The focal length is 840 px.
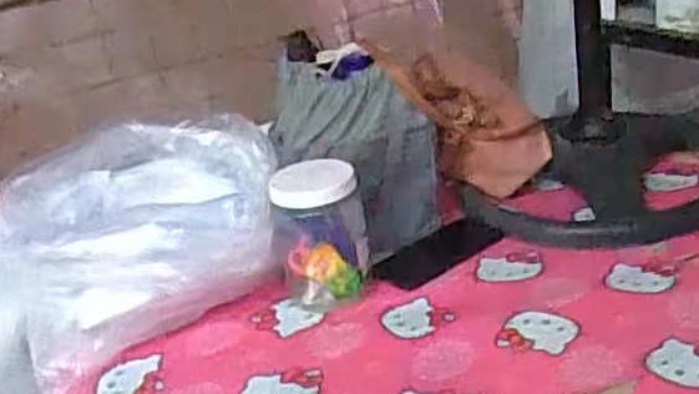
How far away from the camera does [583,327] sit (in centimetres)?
86.6

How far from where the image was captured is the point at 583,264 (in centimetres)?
97.0

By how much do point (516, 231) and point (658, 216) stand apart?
0.593ft

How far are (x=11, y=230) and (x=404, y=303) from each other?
0.412 meters

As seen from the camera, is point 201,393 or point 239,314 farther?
point 239,314

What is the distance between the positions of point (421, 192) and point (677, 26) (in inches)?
19.67

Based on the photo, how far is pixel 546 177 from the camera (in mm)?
1160

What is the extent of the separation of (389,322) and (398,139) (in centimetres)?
22.5

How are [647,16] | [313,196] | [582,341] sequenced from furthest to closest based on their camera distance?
[647,16]
[313,196]
[582,341]

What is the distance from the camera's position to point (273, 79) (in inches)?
42.94

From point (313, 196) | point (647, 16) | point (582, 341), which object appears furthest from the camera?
point (647, 16)

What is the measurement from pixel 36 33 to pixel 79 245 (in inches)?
11.84

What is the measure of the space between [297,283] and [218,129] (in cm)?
20.2

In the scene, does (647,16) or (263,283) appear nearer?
(263,283)

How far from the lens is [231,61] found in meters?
1.076

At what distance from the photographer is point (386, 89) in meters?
1.035

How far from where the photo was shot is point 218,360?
3.108ft

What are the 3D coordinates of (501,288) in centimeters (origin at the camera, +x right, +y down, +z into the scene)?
(17.7, 10.6, 96.9)

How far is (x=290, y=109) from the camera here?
1088 mm

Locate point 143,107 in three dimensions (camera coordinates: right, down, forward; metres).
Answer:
(-0.259, -0.116, 1.140)

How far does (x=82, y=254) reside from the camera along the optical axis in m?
0.890

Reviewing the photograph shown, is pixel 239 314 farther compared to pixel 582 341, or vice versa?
pixel 239 314

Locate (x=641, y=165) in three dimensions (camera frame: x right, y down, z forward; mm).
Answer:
(417, -45, 1163)
